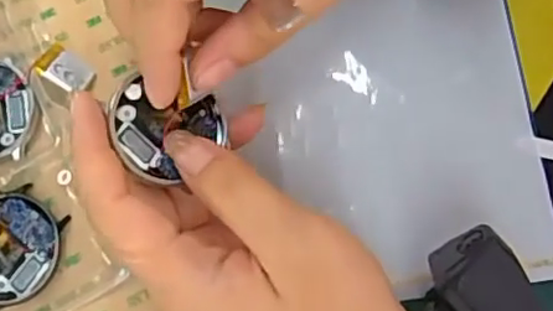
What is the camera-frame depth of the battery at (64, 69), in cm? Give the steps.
Edges: (39, 56), (90, 86)
Actual size across the line of sight ~ 2.6 cm
Apparent size = sqrt((90 - 39)**2 + (86 - 56)**2) = 59 px
Focal length ~ 710 px
Distance from the camera = focal length * actual size / apparent size = 710 * 2.6 / 59 = 31.3 cm
